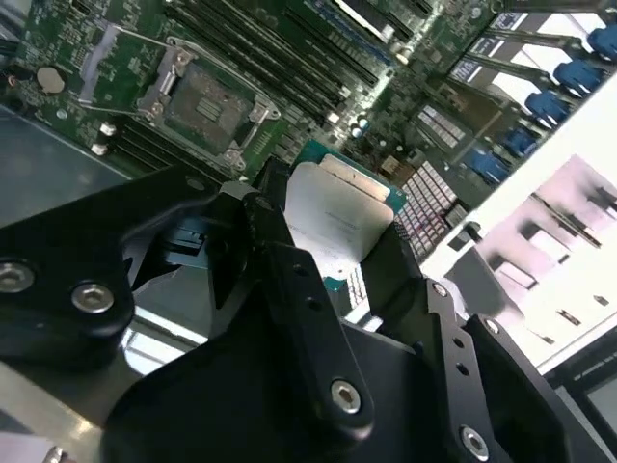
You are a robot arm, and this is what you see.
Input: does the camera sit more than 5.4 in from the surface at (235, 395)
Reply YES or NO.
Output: NO
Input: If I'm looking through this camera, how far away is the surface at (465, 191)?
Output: ~23.6 cm
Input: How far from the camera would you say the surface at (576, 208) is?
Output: ~38.6 cm
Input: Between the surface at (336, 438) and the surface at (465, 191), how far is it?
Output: ~20.8 cm
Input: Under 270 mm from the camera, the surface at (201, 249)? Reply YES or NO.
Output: YES
